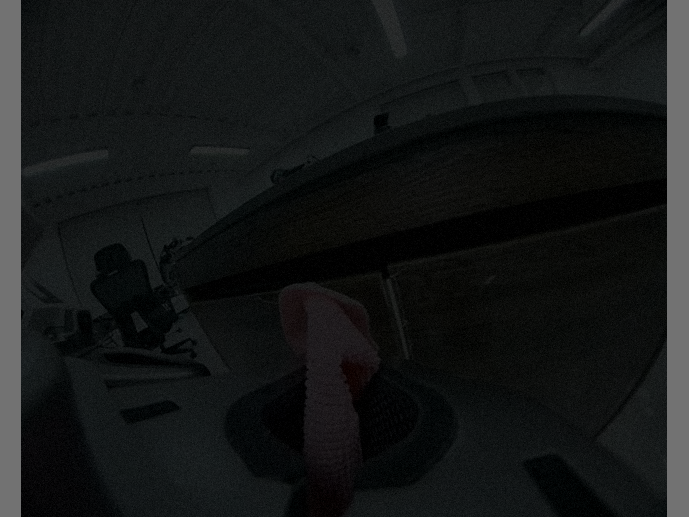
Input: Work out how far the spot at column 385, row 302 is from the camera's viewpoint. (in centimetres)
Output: 15.0 cm
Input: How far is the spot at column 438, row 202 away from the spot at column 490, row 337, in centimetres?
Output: 12.2 cm
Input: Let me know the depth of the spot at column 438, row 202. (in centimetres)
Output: 10.9 cm
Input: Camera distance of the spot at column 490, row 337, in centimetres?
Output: 12.5 cm
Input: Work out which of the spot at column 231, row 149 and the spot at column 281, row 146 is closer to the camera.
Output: the spot at column 231, row 149
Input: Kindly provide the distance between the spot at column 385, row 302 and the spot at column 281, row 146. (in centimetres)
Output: 466.6 cm
